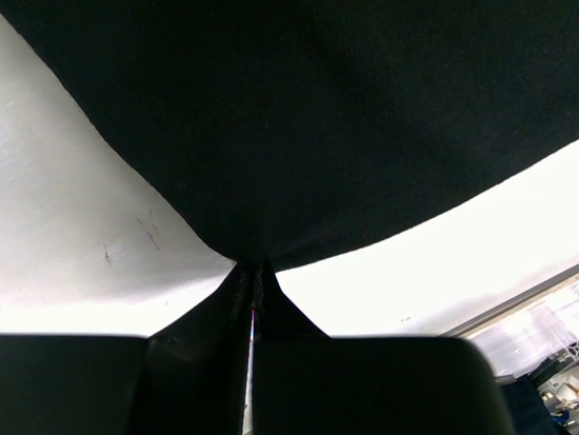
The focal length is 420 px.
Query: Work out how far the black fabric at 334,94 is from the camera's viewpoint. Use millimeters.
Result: 106 millimeters.
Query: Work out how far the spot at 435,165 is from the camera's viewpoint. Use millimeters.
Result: 141 millimeters.
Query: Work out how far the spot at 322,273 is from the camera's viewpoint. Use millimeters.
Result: 179 millimeters.
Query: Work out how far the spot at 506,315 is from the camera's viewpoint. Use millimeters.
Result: 351 millimeters.
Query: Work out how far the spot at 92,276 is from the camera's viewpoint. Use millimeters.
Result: 120 millimeters.
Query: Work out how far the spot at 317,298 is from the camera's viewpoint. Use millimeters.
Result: 195 millimeters.
